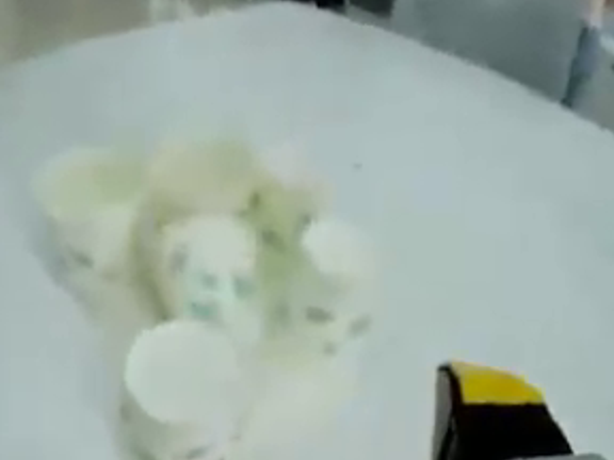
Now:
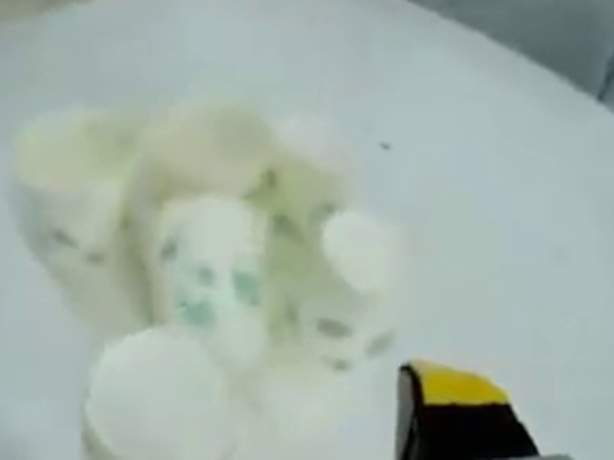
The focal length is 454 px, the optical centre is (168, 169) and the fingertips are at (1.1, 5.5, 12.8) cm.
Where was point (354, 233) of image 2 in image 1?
[331, 238]
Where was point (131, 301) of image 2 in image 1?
[144, 309]
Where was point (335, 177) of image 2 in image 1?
[312, 195]
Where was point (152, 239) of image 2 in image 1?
[160, 256]
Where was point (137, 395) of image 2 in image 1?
[171, 368]
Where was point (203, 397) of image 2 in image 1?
[223, 367]
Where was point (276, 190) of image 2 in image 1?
[261, 210]
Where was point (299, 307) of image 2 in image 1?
[289, 304]
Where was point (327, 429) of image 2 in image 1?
[321, 405]
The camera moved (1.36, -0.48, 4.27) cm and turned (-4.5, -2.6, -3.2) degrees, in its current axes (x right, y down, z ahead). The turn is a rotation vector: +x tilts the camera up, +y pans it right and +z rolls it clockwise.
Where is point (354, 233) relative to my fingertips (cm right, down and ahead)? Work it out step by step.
Same point in image 1: (331, 238)
Lens distortion: large, but it has little effect on this depth
Corrected for the turn = (331, 238) rotated by (4.5, 2.6, 3.2) degrees = (350, 212)
Shift in y = 212 - 233 = -21 px
Pixels from centre = 212 - 169 = 43 px
Depth = (focal length × move down - pixels from centre × move ahead) / shift = (454 × (-0.48) - 43 × 4.27) / (-21) = (-217.92 - 183.61) / (-21) = -401.53 / (-21) = 19.1 cm
Right of the camera ≈ 8.4 cm
Down from the camera ≈ 2.9 cm
Offset = (right, down, depth) - fingertips = (8.4, 2.9, 19.1) - (1.1, 5.5, 12.8) = (7.3, -2.6, 6.3) cm
Would the fingertips close on that exact spot? no
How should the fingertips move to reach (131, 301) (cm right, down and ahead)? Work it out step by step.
Same point in image 1: (144, 309)
Lens distortion: too large to triangulate
Estimated depth ≈ 25.8 cm
Right of the camera ≈ -2.2 cm
Down from the camera ≈ 7.8 cm
Offset = (right, down, depth) - fingertips = (-2.2, 7.8, 25.8) - (1.1, 5.5, 12.8) = (-3.3, 2.3, 13.0) cm
Would the fingertips close on that exact spot? no
